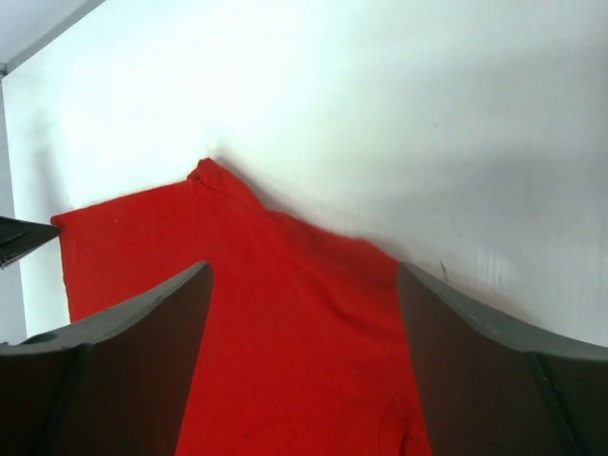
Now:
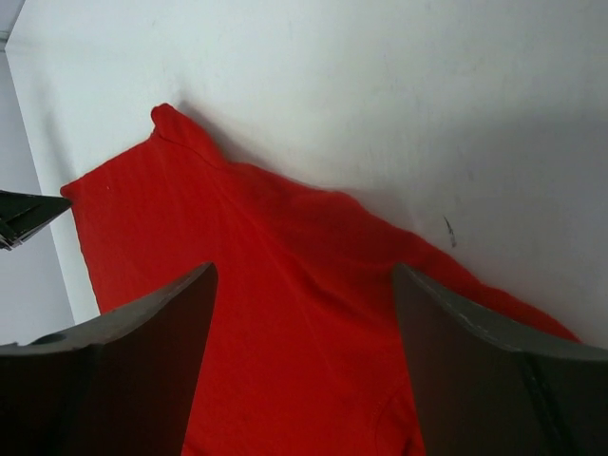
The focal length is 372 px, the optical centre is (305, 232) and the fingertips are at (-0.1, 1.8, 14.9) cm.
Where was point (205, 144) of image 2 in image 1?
[246, 194]
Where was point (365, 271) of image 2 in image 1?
[381, 296]
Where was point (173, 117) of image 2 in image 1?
[217, 170]
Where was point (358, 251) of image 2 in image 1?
[376, 282]
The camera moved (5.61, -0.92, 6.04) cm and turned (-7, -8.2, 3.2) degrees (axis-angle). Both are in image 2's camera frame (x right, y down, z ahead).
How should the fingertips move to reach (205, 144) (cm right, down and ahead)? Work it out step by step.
Same point in image 1: (246, 194)
Lens distortion: small
With the camera's turn undone = (246, 194) rotated by (7, 8.2, -3.2) degrees = (296, 150)
Parallax in x = 296 - 205 = 91 px
Pixels from centre = 296 - 305 = -9 px
Depth = (focal length * move right - pixels from centre * move ahead) / parallax = (372 * 5.61 - (-9) * 6.04) / 91 = (2086.92 - (-54.36)) / 91 = 2141.28 / 91 = 23.5 cm
Right of the camera = (x - centre x) * depth / focal length = (205 - 305) * 23.5 / 372 = -6.3 cm
Down from the camera = (y - centre y) * depth / focal length = (144 - 232) * 23.5 / 372 = -5.6 cm
Offset = (right, down, depth) - fingertips = (-6.3, -5.6, 23.5) - (-0.1, 1.8, 14.9) = (-6.2, -7.4, 8.6) cm
Between the fingers? no
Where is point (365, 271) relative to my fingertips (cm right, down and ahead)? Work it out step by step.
Same point in image 1: (381, 296)
Lens distortion: small
With the camera's turn undone = (381, 296) rotated by (7, 8.2, -3.2) degrees = (440, 246)
Parallax in x = 440 - 365 = 75 px
Pixels from centre = 440 - 305 = 135 px
Depth = (focal length * move right - pixels from centre * move ahead) / parallax = (372 * 5.61 - 135 * 6.04) / 75 = (2086.92 - 815.4) / 75 = 1271.52 / 75 = 17.0 cm
Right of the camera = (x - centre x) * depth / focal length = (365 - 305) * 17.0 / 372 = 2.7 cm
Down from the camera = (y - centre y) * depth / focal length = (271 - 232) * 17.0 / 372 = 1.8 cm
Offset = (right, down, depth) - fingertips = (2.7, 1.8, 17.0) - (-0.1, 1.8, 14.9) = (2.8, 0.0, 2.1) cm
Between the fingers? maybe
